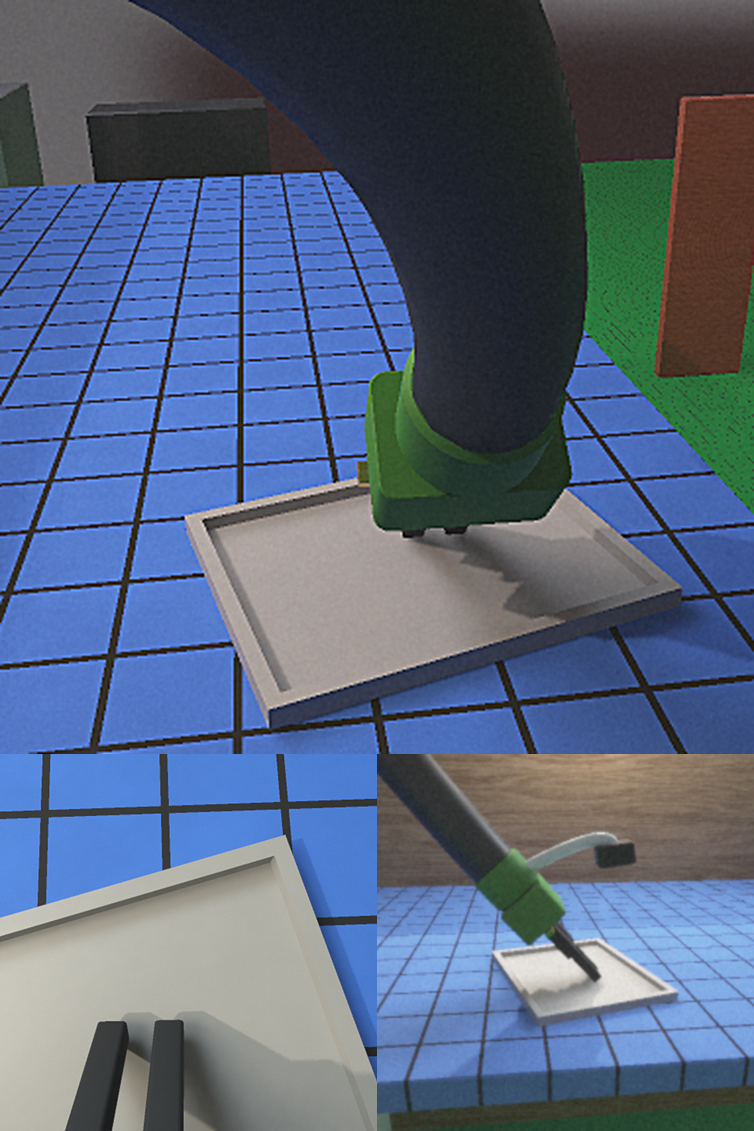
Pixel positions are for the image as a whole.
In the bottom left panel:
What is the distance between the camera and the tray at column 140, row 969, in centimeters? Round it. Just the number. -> 14
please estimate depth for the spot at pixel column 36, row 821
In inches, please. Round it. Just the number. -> 6
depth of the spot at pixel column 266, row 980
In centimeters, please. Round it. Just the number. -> 14
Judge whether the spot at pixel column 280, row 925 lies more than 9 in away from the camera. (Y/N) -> N
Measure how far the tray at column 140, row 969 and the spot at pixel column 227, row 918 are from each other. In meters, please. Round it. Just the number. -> 0.04
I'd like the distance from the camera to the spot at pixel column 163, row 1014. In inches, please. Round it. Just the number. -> 5
